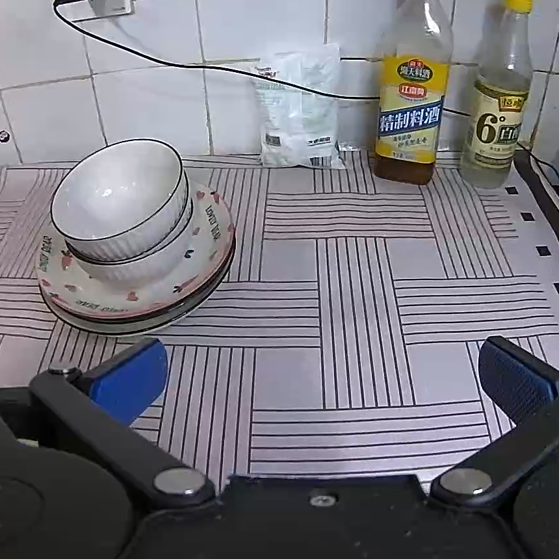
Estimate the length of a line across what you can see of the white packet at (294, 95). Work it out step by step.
Actual span ≈ 14.9 cm
Edge pixels: (293, 43), (296, 165)
Span in pixels = √((296 - 293)² + (165 - 43)²) = 122 px
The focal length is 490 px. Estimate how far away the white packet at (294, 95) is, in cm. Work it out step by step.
Depth = focal length · actual span / span in pixels = 490 · 14.9 / 122 = 59.8 cm
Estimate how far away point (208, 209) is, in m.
0.487
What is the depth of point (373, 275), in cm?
47.2
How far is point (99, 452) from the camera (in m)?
0.063
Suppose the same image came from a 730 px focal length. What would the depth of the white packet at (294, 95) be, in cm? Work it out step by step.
Depth = focal length · actual span / span in pixels = 730 · 14.9 / 122 = 89.2 cm
